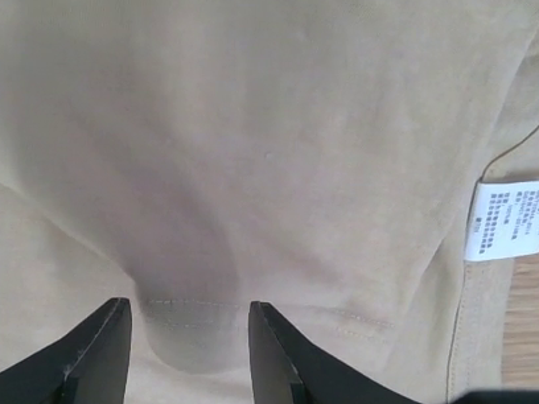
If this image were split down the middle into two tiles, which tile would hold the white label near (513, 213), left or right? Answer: right
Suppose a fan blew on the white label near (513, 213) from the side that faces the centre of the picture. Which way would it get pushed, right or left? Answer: right
